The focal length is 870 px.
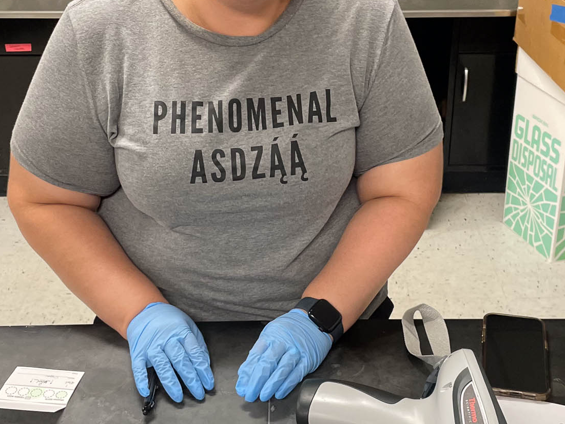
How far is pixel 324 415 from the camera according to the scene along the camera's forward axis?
1.08 metres

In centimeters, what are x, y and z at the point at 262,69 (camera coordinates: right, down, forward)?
(-3, -21, 129)

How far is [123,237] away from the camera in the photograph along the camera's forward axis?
1422 millimetres

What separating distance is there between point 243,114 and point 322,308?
1.01 feet

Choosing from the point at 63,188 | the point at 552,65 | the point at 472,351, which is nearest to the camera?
the point at 472,351

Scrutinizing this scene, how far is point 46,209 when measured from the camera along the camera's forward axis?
1364mm

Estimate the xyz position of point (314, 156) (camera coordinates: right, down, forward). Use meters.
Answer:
(0.05, -0.08, 1.32)

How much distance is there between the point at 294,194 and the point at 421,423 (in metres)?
0.43

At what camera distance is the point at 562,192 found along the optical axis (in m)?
2.78

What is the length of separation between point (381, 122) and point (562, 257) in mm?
1792

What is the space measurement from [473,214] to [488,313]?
6.46 feet

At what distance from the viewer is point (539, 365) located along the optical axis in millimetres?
1198

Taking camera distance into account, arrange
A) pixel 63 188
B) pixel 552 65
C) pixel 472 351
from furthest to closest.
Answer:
pixel 552 65 > pixel 63 188 > pixel 472 351

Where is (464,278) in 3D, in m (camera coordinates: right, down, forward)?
(0.59, 0.22, 2.85)

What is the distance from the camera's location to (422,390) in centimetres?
117

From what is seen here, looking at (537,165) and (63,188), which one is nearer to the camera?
(63,188)

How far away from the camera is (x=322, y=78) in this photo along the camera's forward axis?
1.31 meters

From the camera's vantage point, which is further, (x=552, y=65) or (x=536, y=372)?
(x=552, y=65)

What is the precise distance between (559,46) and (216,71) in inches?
62.2

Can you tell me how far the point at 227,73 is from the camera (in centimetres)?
129

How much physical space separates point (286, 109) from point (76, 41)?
0.32 m

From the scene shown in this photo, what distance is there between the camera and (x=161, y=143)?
4.21 feet
